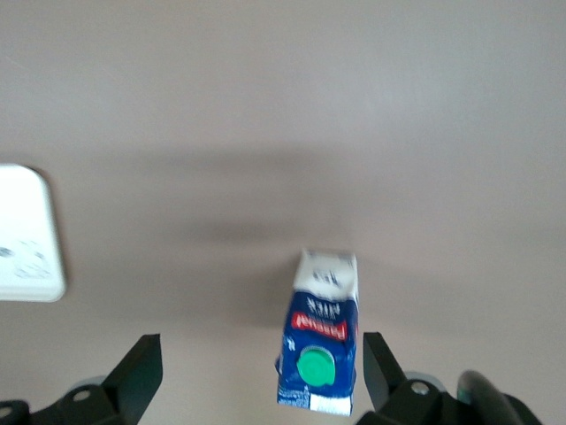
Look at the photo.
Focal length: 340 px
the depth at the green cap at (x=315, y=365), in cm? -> About 31.4 cm.
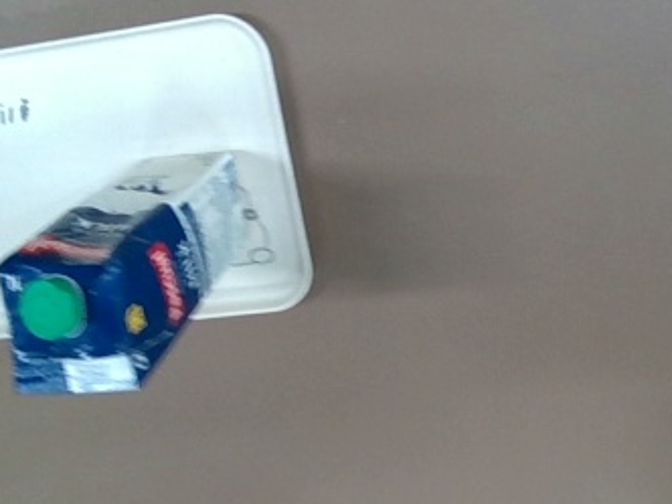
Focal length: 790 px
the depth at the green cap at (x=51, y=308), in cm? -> About 38.9 cm.
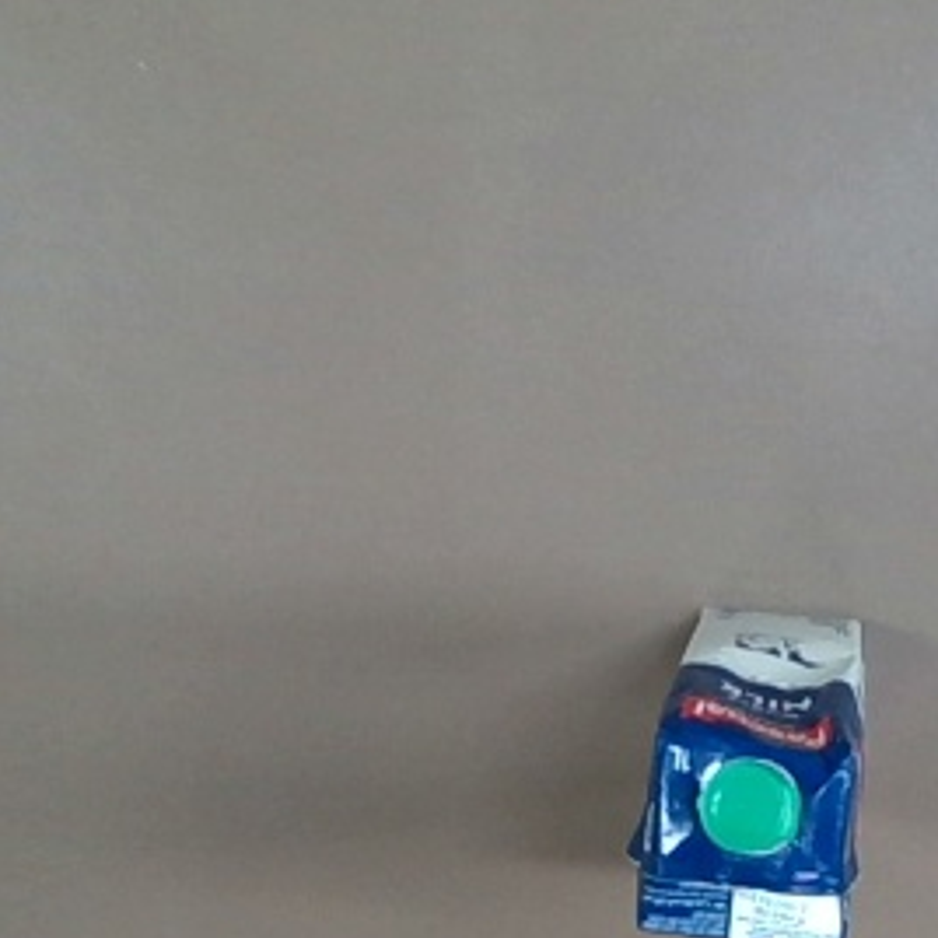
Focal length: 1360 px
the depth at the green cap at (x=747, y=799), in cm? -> About 45.6 cm.
